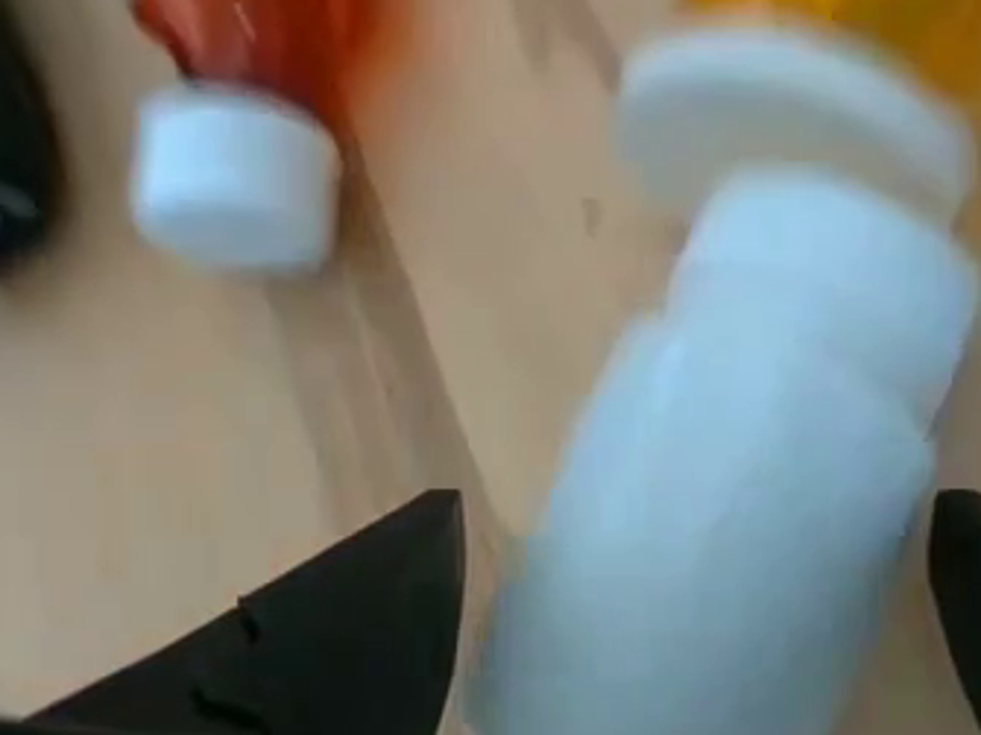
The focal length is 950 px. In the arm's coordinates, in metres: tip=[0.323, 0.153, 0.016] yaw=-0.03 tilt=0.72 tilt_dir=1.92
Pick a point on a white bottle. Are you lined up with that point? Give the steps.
White bottle: pixel (692, 607)
Going straight down, the gripper lands at: (692, 526)
Error right in the image ~ 0.002 m
Error up in the image ~ -0.010 m
Image right, in the arm's axes = (cos(yaw), sin(yaw)) = (cos(-0.03), sin(-0.03)) = (1.000, -0.030)
Image up, in the arm's axes = (-sin(yaw), cos(yaw)) = (0.030, 1.000)
Move = error right * image right + error up * image up = 0.002 * (1.000, -0.030) + (-0.010) * (0.030, 1.000) = (0.002, -0.010) m
New position = tip + move = (0.323, 0.153) + (0.002, -0.010) = (0.325, 0.143) m
Length of the move = sqrt(0.002**2 + (-0.010)**2) = 0.010 m
Lined up (within 0.02 m)? 0.010 < 0.02, so yes
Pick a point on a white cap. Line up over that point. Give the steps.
White cap: pixel (235, 165)
Going straight down, the gripper lands at: (692, 526)
Error right in the image ~ -0.067 m
Error up in the image ~ 0.055 m
Image right, in the arm's axes = (cos(yaw), sin(yaw)) = (cos(-0.03), sin(-0.03)) = (1.000, -0.030)
Image up, in the arm's axes = (-sin(yaw), cos(yaw)) = (0.030, 1.000)
Move = error right * image right + error up * image up = -0.067 * (1.000, -0.030) + 0.055 * (0.030, 1.000) = (-0.065, 0.057) m
New position = tip + move = (0.323, 0.153) + (-0.065, 0.057) = (0.258, 0.210) m
Length of the move = sqrt((-0.065)**2 + 0.057**2) = 0.086 m
Lined up to begin with (within 0.02 m)? 0.086 >= 0.02, so no
